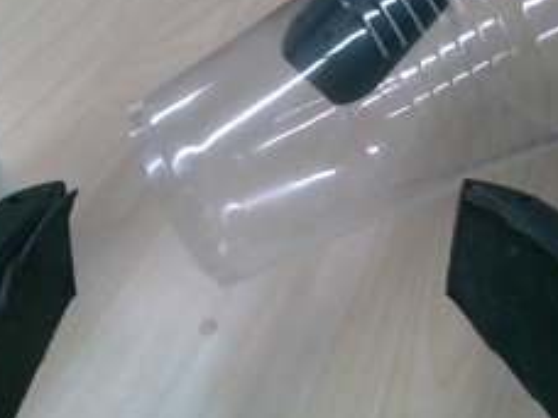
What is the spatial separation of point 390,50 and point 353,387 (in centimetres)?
11.9

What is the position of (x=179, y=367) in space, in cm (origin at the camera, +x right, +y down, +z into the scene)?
(-3.6, 5.7, 19.0)

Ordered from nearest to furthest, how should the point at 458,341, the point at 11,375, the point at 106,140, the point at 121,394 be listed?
the point at 11,375 → the point at 121,394 → the point at 458,341 → the point at 106,140

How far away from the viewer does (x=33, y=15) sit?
30.6cm

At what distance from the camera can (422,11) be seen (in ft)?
0.401

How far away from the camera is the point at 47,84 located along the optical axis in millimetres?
271

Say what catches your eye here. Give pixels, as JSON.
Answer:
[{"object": "cup", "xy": [424, 116]}]

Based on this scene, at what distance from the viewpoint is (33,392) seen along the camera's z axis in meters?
0.180

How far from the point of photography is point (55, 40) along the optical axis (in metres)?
0.293

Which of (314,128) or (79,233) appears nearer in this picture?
(314,128)

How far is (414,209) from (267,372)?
9.6cm

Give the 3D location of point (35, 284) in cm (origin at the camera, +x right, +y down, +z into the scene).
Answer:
(-3.7, 1.2, 7.8)

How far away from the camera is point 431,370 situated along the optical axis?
197 millimetres

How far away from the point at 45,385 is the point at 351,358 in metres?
0.109

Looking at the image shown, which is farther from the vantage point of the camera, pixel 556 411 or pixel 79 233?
pixel 79 233

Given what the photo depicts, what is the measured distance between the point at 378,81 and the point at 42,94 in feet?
0.683

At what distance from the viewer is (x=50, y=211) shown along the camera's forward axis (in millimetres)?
85

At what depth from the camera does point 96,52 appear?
289 mm
